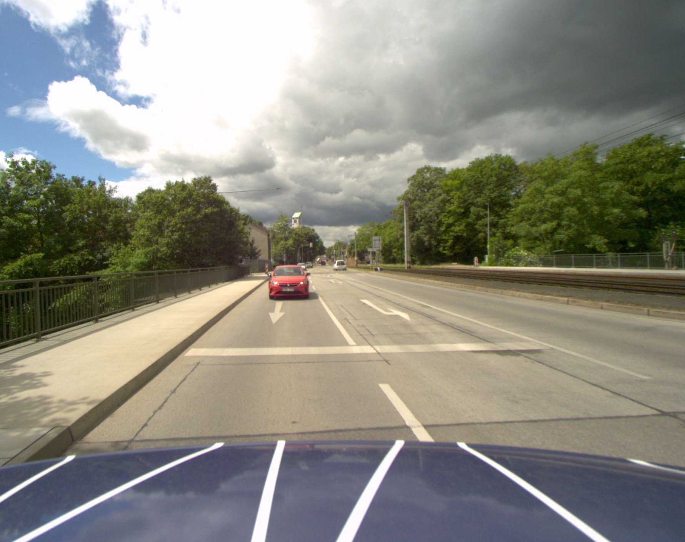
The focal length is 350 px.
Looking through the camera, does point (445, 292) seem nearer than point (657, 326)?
No

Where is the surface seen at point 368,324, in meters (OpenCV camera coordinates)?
(0.60, 1.43, 9.74)

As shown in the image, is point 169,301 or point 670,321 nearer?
point 670,321

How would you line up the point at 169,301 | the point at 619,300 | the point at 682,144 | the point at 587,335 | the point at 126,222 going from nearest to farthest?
the point at 587,335 → the point at 619,300 → the point at 169,301 → the point at 126,222 → the point at 682,144

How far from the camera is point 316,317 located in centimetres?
1083

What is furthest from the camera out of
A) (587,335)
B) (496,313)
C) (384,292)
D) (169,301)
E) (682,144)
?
(682,144)

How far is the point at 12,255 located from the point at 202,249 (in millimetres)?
15743

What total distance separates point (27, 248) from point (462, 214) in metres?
61.2

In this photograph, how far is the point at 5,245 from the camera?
24.7 metres

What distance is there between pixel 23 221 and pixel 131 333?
112 ft

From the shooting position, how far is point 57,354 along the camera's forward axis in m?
5.53

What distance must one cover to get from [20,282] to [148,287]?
25.5m

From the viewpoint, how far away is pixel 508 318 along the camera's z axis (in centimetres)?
1052

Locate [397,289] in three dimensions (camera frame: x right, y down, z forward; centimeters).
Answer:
(281, 103, 2003)

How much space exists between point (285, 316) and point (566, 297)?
992 centimetres

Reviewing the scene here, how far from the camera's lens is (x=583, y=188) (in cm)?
4114

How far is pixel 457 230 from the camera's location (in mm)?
57265

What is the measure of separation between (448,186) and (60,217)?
54421 mm

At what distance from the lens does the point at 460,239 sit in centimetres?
6429

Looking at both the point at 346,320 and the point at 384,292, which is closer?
the point at 346,320

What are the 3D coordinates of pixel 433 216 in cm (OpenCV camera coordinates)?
(1412, -884, 6038)

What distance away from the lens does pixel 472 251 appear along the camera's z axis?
60.8m

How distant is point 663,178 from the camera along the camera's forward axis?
40.5m
